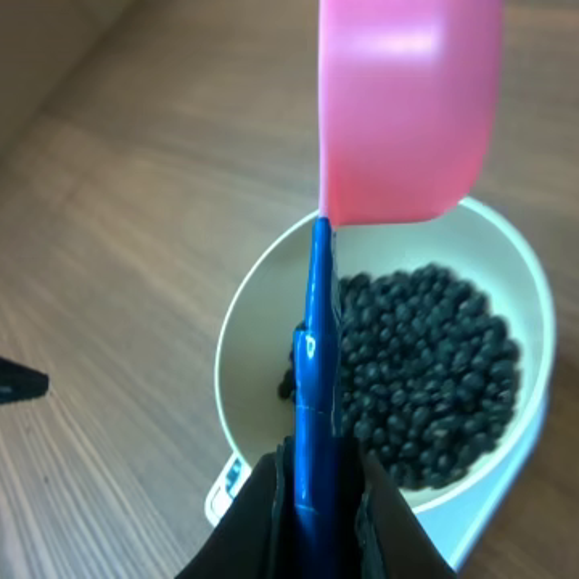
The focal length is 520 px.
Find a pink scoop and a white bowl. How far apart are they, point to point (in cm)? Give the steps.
Pink scoop: at (409, 49), depth ≈ 10.6 cm
White bowl: at (473, 242), depth ≈ 27.0 cm
Offset across the image ≈ 6.5 cm
Depth offset = 27.0 - 10.6 = 16.4 cm
Total distance = √(offset across the image² + depth offset²) = √(6.5² + 16.4²) = 17.6 cm
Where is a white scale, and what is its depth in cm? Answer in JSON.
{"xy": [454, 523], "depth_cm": 26.7}
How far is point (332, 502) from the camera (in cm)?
7.6
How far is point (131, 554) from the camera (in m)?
0.373
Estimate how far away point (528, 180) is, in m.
0.364
